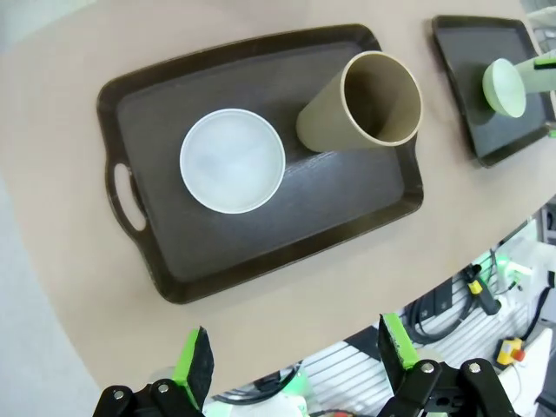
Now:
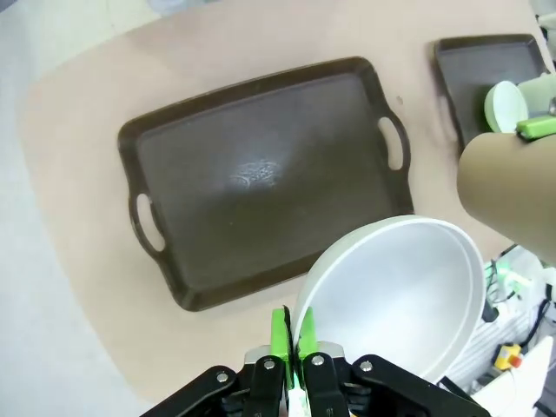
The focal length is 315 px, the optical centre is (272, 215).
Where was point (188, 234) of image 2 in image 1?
[174, 211]
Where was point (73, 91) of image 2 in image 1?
[51, 51]
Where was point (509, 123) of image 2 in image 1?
[509, 102]
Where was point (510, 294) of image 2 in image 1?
[511, 285]
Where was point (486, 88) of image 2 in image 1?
[483, 67]
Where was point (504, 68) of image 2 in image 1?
[497, 51]
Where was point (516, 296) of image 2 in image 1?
[517, 287]
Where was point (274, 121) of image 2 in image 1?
[272, 85]
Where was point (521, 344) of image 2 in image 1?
[522, 337]
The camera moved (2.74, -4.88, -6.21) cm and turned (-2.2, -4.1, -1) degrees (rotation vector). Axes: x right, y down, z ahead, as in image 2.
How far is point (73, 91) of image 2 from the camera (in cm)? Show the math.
In image 1: (51, 51)
Lens distortion: too large to triangulate
Depth ≈ 36.8 cm
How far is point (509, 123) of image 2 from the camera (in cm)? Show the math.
In image 1: (509, 102)
Lens distortion: too large to triangulate
Depth ≈ 45.7 cm
